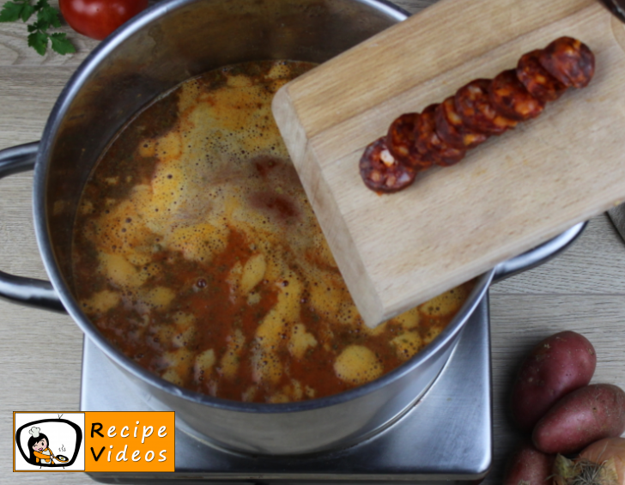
the chorizo slice near column 480, row 109 distance from lens: 47.4cm.
the pot handle near column 538, row 253 range from camera: 54.0cm.
lens-to-red potato near column 550, row 375 distance: 64.3cm.
pixel column 258, row 368 depth value: 59.9cm.
depth at pixel column 265, row 136: 65.6cm.
pixel column 172, row 152 depth from viewpoint: 65.4cm.
pixel column 265, row 136 / the pot handle near column 538, row 253 distance: 21.8cm.
pixel column 258, row 368 distance from pixel column 142, row 249: 11.6cm.
